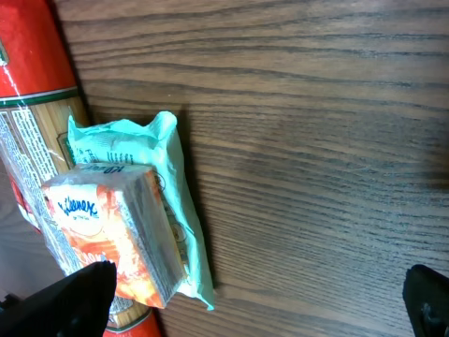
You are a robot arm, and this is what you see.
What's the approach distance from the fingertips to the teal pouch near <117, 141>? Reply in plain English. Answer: That'd be 2.9 in.
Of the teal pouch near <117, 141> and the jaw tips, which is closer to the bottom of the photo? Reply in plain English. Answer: The jaw tips are closer to the bottom edge than the teal pouch near <117, 141>.
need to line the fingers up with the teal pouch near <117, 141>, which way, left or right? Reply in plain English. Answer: The answer is left.
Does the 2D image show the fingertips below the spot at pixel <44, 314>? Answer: No.
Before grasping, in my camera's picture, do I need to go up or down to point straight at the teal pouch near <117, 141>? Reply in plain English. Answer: Up, toward the teal pouch near <117, 141>.
